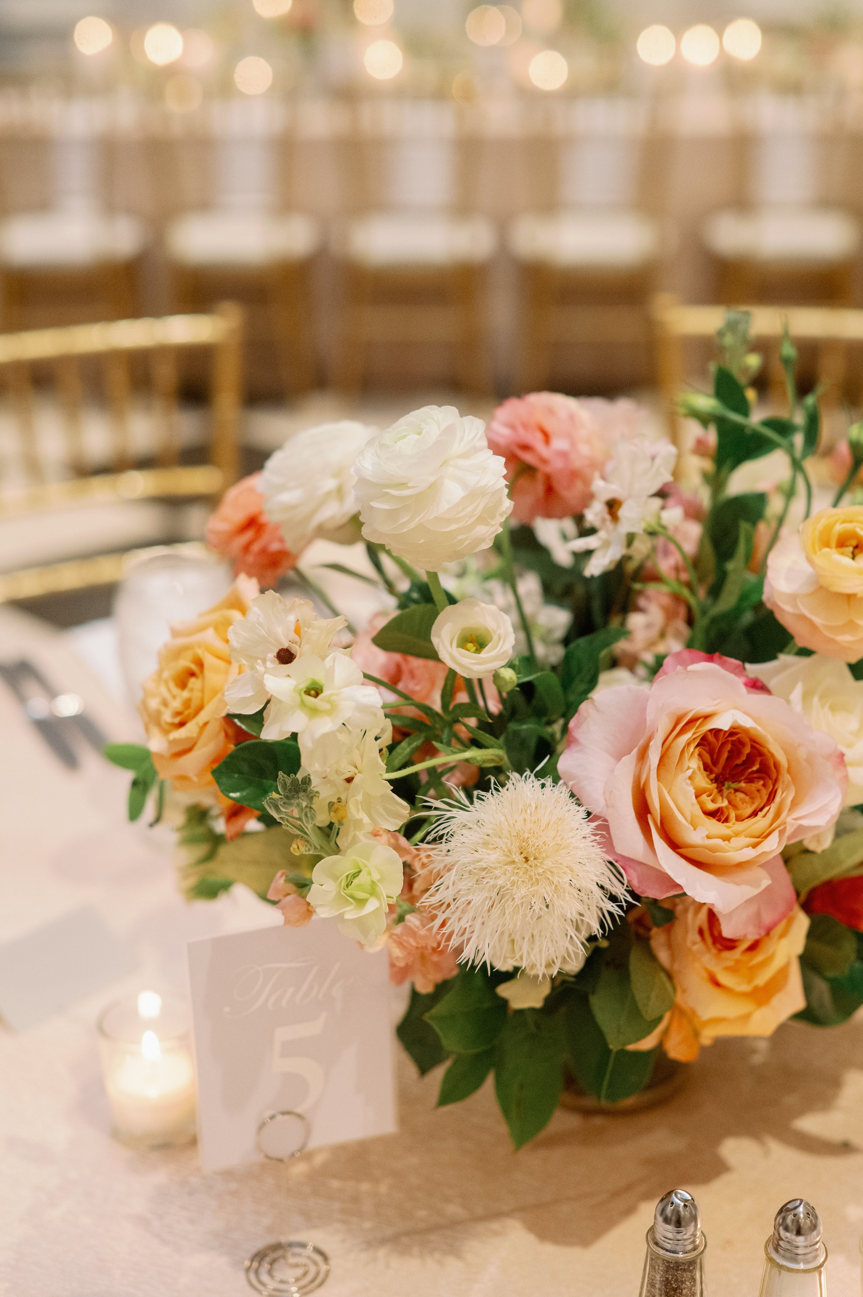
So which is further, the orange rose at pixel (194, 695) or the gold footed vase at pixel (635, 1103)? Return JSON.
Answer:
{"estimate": "gold footed vase"}
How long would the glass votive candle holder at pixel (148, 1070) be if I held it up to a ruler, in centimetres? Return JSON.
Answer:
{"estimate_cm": 7.6}
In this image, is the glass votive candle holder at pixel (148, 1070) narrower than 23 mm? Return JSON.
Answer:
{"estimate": false}
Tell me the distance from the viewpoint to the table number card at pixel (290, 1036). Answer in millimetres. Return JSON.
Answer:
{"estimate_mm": 824}
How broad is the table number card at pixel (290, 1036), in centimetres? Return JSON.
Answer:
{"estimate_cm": 9.0}
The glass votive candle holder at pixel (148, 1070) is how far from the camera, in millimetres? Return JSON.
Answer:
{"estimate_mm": 884}
